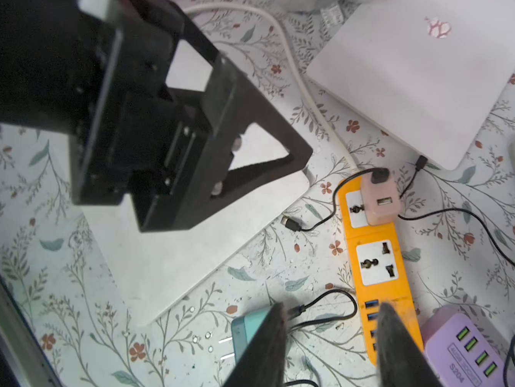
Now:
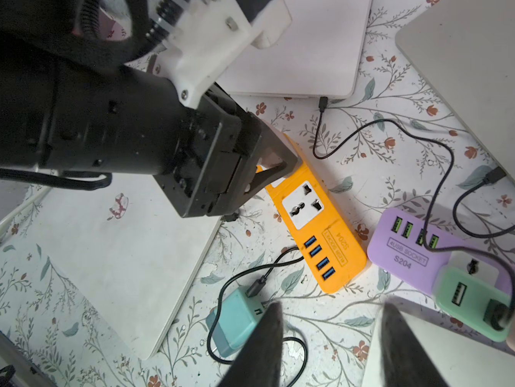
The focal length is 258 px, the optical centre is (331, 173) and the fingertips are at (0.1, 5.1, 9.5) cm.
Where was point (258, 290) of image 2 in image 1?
[293, 317]
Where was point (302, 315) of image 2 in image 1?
[325, 360]
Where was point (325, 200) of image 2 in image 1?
[401, 270]
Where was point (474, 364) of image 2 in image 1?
out of view
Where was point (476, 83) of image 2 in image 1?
out of view
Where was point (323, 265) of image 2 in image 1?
[376, 333]
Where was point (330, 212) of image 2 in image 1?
[402, 285]
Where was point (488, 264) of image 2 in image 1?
out of view
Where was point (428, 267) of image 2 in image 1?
out of view
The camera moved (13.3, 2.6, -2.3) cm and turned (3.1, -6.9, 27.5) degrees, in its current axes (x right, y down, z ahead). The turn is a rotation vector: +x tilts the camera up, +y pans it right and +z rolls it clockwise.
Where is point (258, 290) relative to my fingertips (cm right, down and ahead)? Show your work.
In image 1: (293, 317)
Lens distortion: small
Without the rotation = (293, 317) rotated by (-3.1, 6.9, -27.5) degrees = (399, 330)
Disparity in x = 399 - 258 = 141 px
Pixels from centre = 399 - 331 = 68 px
Depth = (focal length · move right - pixels from centre · move ahead) / disparity = (258 · 13.3 - 68 · (-2.3)) / 141 = (3431.4 - (-156.4)) / 141 = 3587.8 / 141 = 25.4 cm
Right of the camera ≈ -7.2 cm
Down from the camera ≈ 10.8 cm
From the fingertips = (right, down, depth) - fingertips = (-7.2, 10.8, 25.4) - (0.1, 5.1, 9.5) = (-7.3, 5.7, 15.9) cm
Would closing now pinch that exact spot? no
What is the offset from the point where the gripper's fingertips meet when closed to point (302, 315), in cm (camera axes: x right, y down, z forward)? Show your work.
In image 1: (325, 360)
Lens distortion: small
Without the rotation = (325, 360) rotated by (-3.1, 6.9, -27.5) degrees = (452, 359)
Disparity in x = 452 - 302 = 150 px
Pixels from centre = 452 - 331 = 121 px
Depth = (focal length · move right - pixels from centre · move ahead) / disparity = (258 · 13.3 - 121 · (-2.3)) / 150 = (3431.4 - (-278.3)) / 150 = 3709.7 / 150 = 24.7 cm
Right of the camera ≈ -2.8 cm
Down from the camera ≈ 12.7 cm
From the fingertips = (right, down, depth) - fingertips = (-2.8, 12.7, 24.7) - (0.1, 5.1, 9.5) = (-2.9, 7.6, 15.2) cm
Would closing now pinch that exact spot? no
